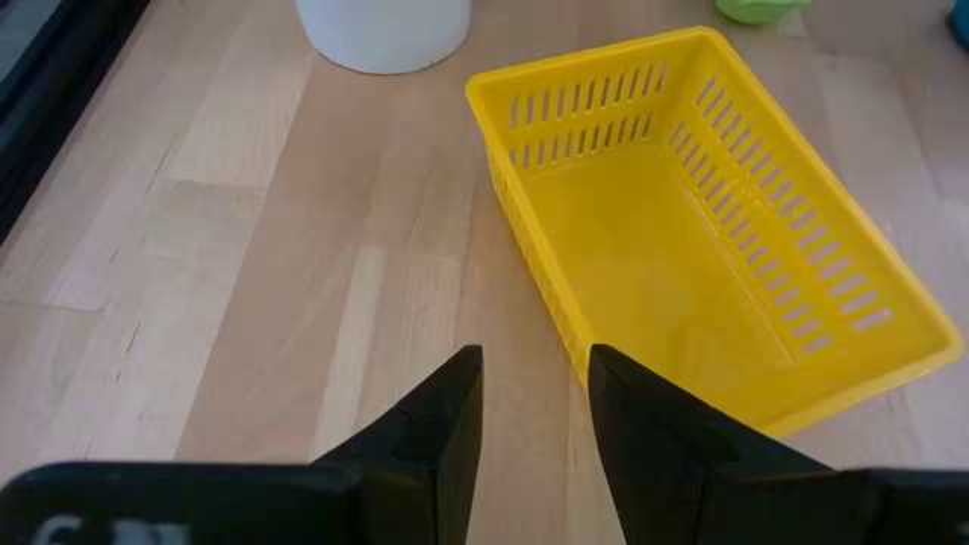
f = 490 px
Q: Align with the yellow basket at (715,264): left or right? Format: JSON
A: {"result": "right"}
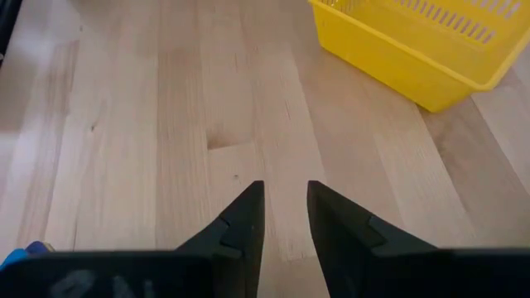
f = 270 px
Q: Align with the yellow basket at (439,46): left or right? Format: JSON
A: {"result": "right"}
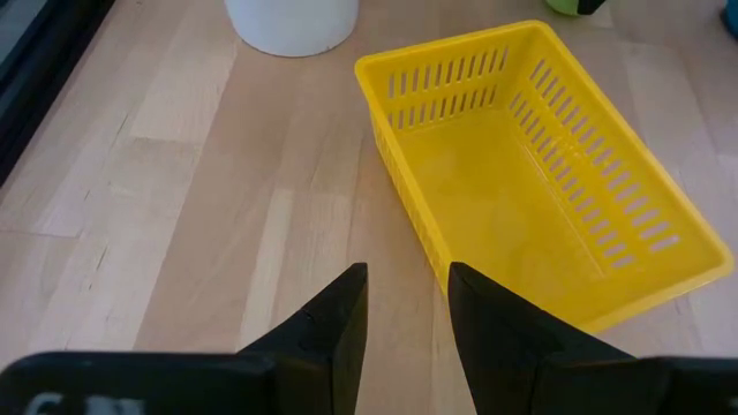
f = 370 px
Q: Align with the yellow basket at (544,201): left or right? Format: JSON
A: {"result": "right"}
